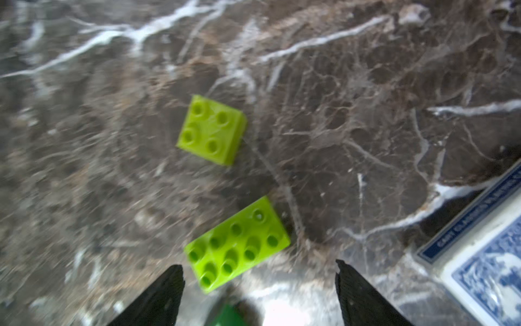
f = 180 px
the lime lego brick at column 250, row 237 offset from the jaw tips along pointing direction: 2.0 centimetres
